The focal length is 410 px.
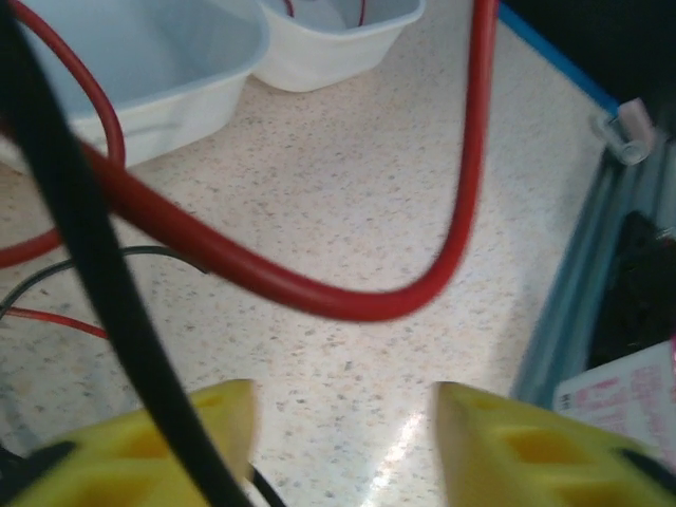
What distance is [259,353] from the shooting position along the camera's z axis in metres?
0.217

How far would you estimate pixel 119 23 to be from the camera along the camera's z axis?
276 mm

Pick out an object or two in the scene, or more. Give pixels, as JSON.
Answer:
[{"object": "black cable", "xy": [93, 275]}]

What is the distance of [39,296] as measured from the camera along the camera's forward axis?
19.1 cm

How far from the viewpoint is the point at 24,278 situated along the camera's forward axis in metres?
0.191

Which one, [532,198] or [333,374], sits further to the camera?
[532,198]

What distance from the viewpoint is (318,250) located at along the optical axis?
25.9cm

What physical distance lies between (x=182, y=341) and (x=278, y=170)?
127 mm

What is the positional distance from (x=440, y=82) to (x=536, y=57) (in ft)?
0.624

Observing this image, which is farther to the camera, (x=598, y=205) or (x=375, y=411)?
(x=598, y=205)

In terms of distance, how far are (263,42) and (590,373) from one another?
0.897 feet

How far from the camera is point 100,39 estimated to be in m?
0.265

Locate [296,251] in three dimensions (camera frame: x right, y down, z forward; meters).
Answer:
(-0.025, -0.001, 0.252)

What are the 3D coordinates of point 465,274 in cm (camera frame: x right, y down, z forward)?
(9.1, 1.5, 29.5)

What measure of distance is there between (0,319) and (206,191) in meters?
0.118

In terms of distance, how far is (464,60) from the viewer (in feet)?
1.407

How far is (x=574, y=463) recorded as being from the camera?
0.062 meters

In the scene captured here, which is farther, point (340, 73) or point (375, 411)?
point (340, 73)
